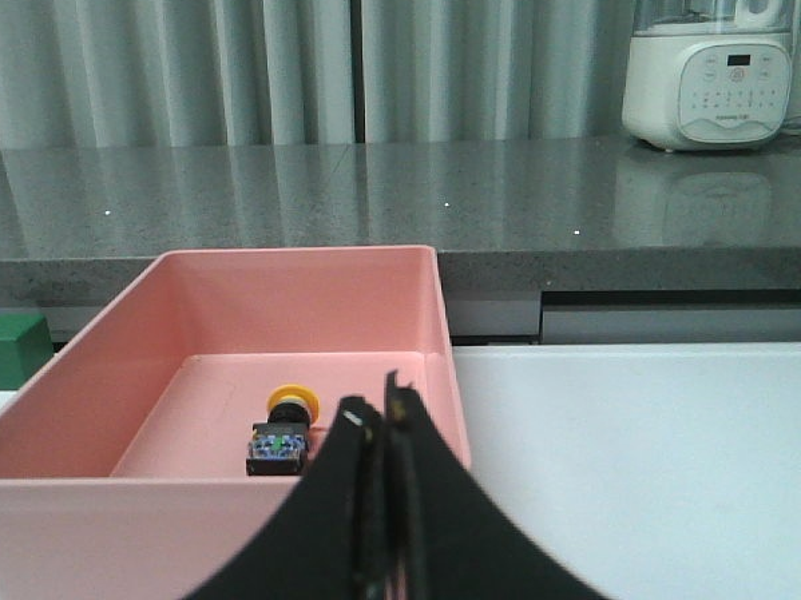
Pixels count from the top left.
What's the along-axis gap between the gripper tips and the pink bin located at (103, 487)? 13.5 centimetres
How much should the hand move in the plane perpendicular to the gripper's axis to point right at the pink bin? left: 11.8 centimetres; down: 11.9 centimetres
